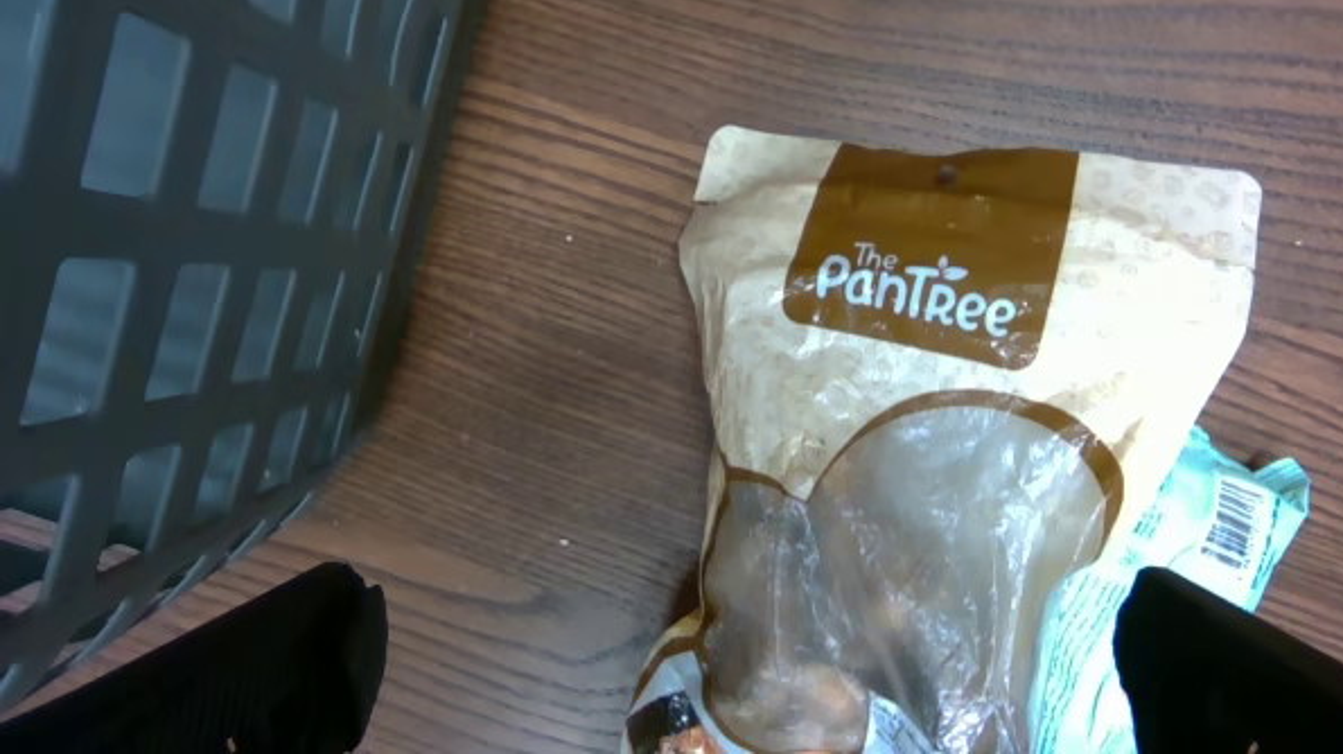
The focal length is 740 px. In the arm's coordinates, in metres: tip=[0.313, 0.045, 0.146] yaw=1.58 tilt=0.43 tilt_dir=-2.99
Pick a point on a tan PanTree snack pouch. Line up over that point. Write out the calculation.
Tan PanTree snack pouch: at (976, 305)
Spot straight below the gripper: (747, 459)
Offset right in the picture ≈ 0.060 m
Offset up in the picture ≈ 0.042 m
Picture right, in the arm's axes = (cos(yaw), sin(yaw)) = (cos(1.58), sin(1.58)) = (-0.009, 1.000)
Picture up, in the arm's axes = (-sin(yaw), cos(yaw)) = (-1.000, -0.009)
Move = offset right × picture right + offset up × picture up = 0.060 × (-0.009, 1.000) + 0.042 × (-1.000, -0.009) = (-0.043, 0.060) m
New position = tip + move = (0.313, 0.045) + (-0.043, 0.060) = (0.270, 0.105) m
Distance to move = √((-0.043)² + 0.060²) = 0.074 m
Lined up before moving (within 0.02 m)? 0.074 ≥ 0.02, so no
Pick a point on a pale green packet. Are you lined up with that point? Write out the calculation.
Pale green packet: at (1215, 529)
Spot straight below the gripper: (747, 459)
Offset right in the picture ≈ 0.138 m
Offset up in the picture ≈ -0.022 m
Picture right, in the arm's axes = (cos(yaw), sin(yaw)) = (cos(1.58), sin(1.58)) = (-0.009, 1.000)
Picture up, in the arm's axes = (-sin(yaw), cos(yaw)) = (-1.000, -0.009)
Move = offset right × picture right + offset up × picture up = 0.138 × (-0.009, 1.000) + (-0.022) × (-1.000, -0.009) = (0.021, 0.138) m
New position = tip + move = (0.313, 0.045) + (0.021, 0.138) = (0.334, 0.183) m
Distance to move = √(0.021² + 0.138²) = 0.140 m
Lined up (within 0.02 m)? 0.140 ≥ 0.02, so no
